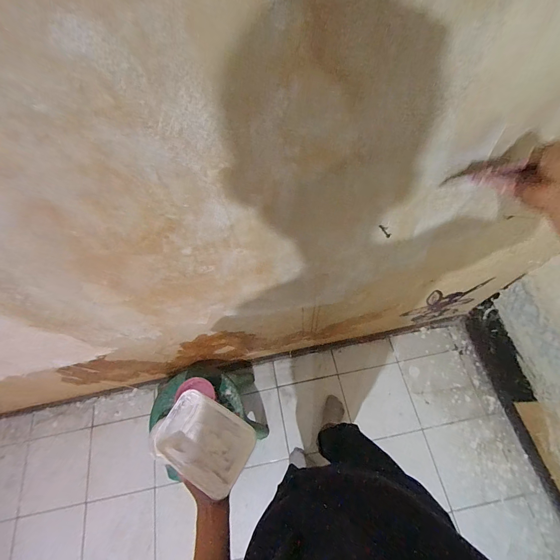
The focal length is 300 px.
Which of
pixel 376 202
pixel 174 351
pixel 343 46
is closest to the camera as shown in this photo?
pixel 343 46

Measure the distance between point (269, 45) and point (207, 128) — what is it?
10.2 centimetres

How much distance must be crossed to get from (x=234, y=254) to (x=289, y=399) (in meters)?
1.05

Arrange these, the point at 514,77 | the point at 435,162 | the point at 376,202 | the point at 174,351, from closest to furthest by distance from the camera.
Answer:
1. the point at 514,77
2. the point at 435,162
3. the point at 376,202
4. the point at 174,351

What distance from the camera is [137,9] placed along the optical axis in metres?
0.23

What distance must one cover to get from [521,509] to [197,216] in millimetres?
1638

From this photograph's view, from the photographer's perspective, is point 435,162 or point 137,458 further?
point 137,458

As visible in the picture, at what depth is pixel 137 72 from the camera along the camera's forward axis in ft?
0.87

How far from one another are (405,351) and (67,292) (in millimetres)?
1379

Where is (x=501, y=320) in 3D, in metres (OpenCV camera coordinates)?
(0.936, 0.171, 1.252)

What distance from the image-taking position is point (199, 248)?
522 millimetres

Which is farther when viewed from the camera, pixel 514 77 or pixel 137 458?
pixel 137 458

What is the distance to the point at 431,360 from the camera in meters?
1.42

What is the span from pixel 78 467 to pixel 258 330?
1.18 m

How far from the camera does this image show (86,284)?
1.857 ft

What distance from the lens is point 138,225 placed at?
0.45 m

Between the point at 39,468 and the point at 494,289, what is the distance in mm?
2178

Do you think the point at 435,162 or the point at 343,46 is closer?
the point at 343,46

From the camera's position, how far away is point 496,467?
1.24 m

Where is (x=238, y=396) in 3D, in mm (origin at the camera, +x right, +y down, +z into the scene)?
(-166, 463, 1175)

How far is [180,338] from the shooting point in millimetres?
953

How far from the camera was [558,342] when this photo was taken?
39.97 inches

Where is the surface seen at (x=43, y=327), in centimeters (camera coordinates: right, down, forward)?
(-55.6, 11.2, 69.7)
